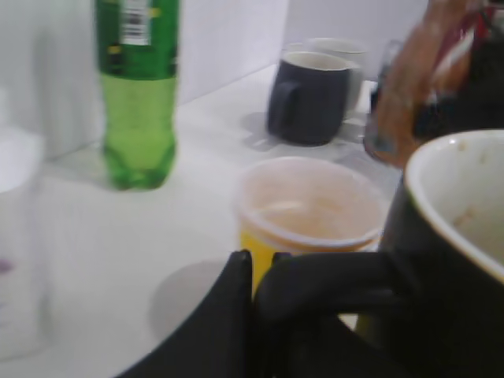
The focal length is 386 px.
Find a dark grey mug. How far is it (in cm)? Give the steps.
Pixel: (309, 95)
Endpoints: (272, 86), (347, 110)
Size in pixels = sqrt((347 - 272)^2 + (110 - 86)^2) = 79 px
Actual size: about 8.9 cm
Depth = focal length * actual size / size in pixels = 386 * 8.9 / 79 = 43.5 cm
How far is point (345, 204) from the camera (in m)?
0.20
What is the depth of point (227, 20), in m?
0.55
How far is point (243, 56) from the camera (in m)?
0.63
